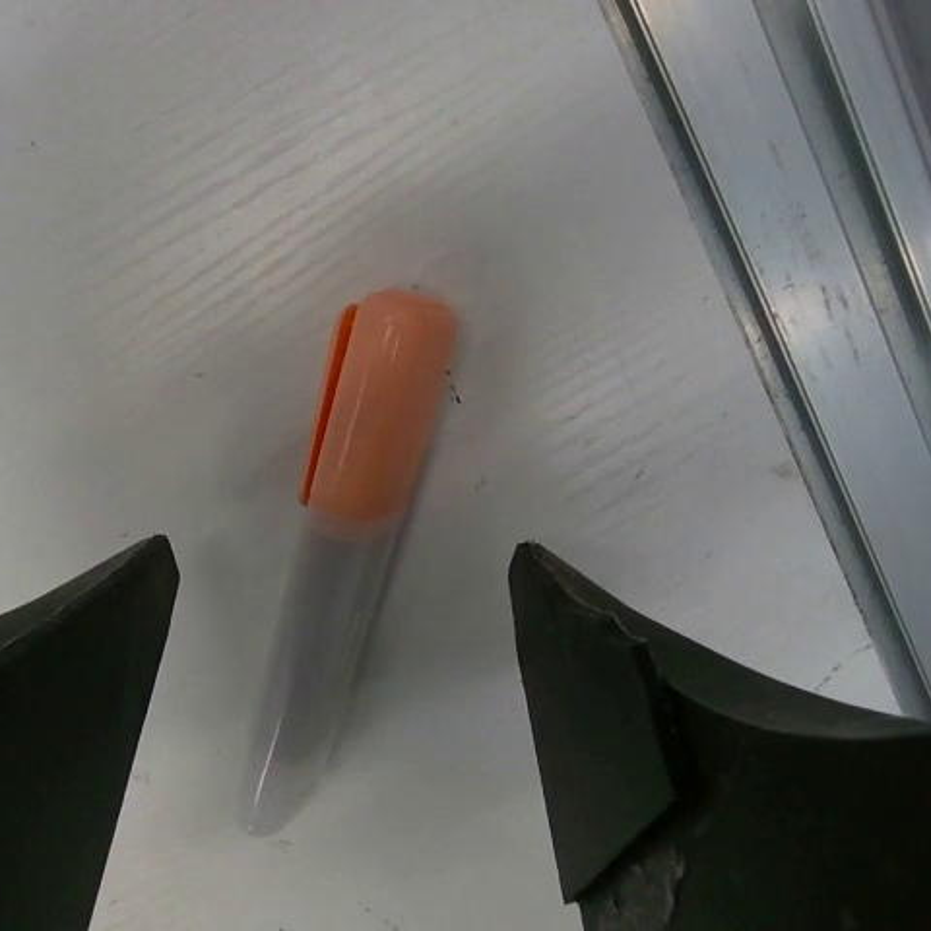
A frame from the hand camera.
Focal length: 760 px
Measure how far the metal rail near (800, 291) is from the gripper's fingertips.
About 10.6 cm straight-line.
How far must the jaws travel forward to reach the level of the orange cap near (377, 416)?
I'd say 1.5 cm.
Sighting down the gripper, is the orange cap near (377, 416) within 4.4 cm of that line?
Yes
